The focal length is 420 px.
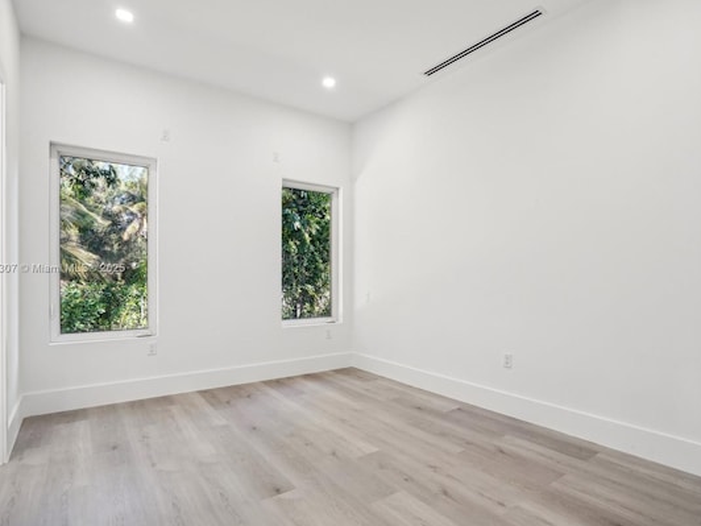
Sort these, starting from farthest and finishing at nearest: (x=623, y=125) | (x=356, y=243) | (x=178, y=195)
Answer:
(x=356, y=243) → (x=178, y=195) → (x=623, y=125)

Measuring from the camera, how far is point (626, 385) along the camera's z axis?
8.34 ft

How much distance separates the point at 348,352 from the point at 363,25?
3.43m

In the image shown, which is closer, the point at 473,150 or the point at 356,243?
the point at 473,150

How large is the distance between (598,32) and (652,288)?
5.63ft

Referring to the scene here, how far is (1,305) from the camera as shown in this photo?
2.66m

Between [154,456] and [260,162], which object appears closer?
[154,456]

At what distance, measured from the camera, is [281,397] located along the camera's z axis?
384cm

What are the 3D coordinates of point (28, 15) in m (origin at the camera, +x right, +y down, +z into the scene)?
(-2.27, -1.75, 3.18)

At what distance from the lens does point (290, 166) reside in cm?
473

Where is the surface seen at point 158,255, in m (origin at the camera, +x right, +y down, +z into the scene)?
(-1.71, -0.07, 3.93)

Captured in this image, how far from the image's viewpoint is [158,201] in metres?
3.96

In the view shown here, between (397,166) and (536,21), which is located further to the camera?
(397,166)

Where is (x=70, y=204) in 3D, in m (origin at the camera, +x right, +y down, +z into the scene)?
(-2.33, -0.48, 3.71)

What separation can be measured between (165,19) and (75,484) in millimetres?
3056

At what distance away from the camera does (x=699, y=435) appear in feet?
7.29

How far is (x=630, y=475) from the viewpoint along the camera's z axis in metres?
2.22

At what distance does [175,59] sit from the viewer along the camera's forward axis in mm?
3779

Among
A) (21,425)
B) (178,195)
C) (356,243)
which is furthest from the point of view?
(356,243)

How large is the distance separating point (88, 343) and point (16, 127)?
170 centimetres

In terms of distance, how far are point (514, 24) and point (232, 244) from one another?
3105mm

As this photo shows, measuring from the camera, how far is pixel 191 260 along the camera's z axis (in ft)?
13.4

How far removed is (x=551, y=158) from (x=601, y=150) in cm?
36
